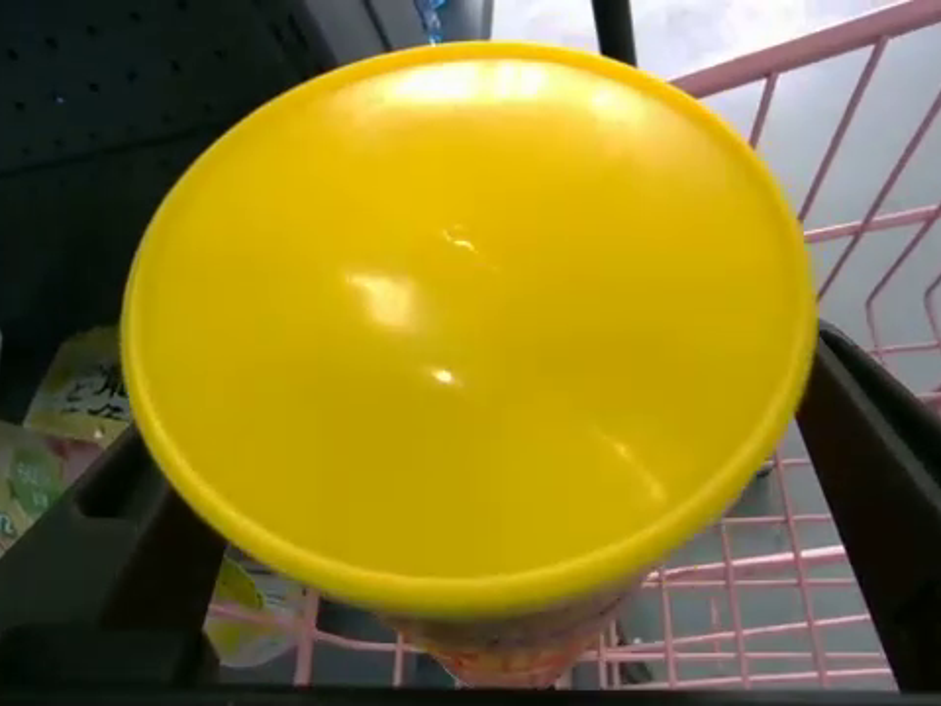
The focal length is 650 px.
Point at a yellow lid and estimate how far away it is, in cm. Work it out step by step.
Position in the image: (467, 340)
Edge pixels: (129, 391), (806, 268)
Size in pixels = √((806 − 129)² + (391 − 268)²) = 688 px
Physical size ≈ 7.0 cm
Distance from the camera = focal length × physical size / size in pixels = 650 × 7.0 / 688 = 6.6 cm
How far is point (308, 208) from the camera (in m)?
0.07
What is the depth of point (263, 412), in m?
0.06
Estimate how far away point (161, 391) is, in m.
0.06
